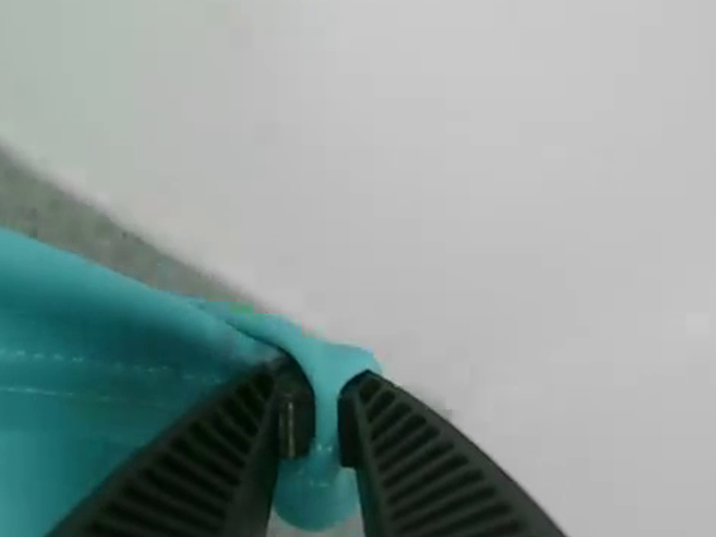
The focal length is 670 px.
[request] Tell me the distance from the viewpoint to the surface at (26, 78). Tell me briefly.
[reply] 31.3cm or so.
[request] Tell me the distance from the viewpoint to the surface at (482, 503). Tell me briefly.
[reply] 9.0cm or so.
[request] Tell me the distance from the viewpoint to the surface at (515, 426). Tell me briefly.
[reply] 51.3cm or so.
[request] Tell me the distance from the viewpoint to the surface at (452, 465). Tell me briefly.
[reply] 9.8cm or so.
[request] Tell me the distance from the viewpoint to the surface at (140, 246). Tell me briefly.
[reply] 38.4cm or so.
